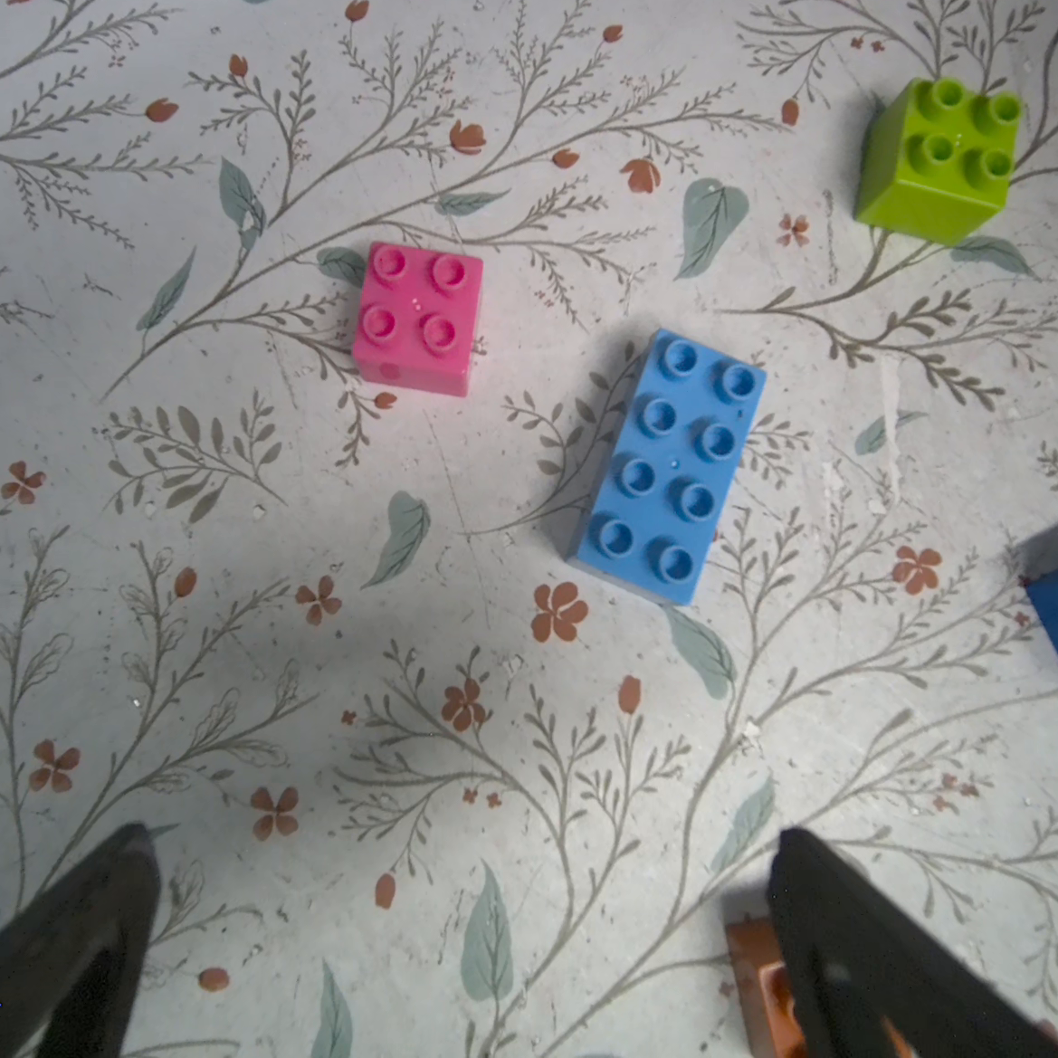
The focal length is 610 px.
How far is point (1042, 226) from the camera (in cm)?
19.0
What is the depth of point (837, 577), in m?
0.18
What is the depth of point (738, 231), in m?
0.19
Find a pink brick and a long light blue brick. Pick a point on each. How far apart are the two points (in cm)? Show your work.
Pink brick: pixel (418, 319), depth: about 16.4 cm
Long light blue brick: pixel (670, 464), depth: about 16.0 cm
Offset in the image plane: about 7.6 cm
Depth offset = 16.4 - 16.0 = 0.4 cm
Straight-line distance = sqrt(offset in the image plane^2 + depth offset^2) = sqrt(7.6^2 + 0.4^2) = 7.6 cm
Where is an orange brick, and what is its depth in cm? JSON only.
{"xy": [758, 979], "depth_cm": 14.7}
